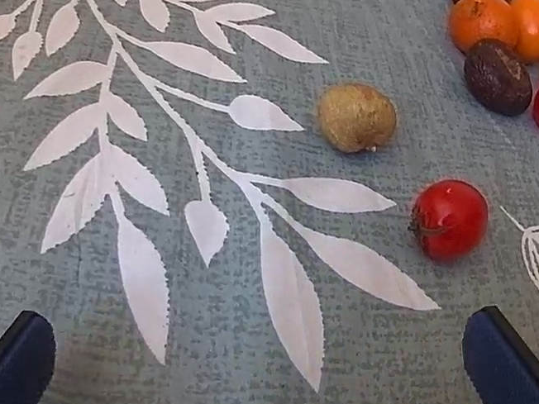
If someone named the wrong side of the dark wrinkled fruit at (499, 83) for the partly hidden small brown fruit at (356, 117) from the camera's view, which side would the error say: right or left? Right.
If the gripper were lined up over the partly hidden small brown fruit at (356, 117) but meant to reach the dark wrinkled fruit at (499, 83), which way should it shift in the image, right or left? Right.
